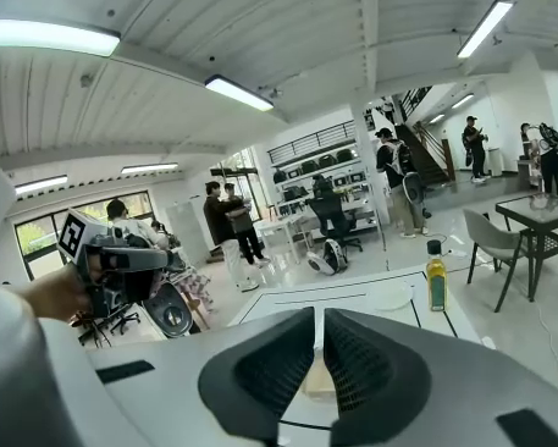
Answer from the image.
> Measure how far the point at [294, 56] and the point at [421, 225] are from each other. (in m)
Looks like 3.15 m.
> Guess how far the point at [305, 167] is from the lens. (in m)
That's 3.62 m.
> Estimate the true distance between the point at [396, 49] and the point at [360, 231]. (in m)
I get 3.42 m.
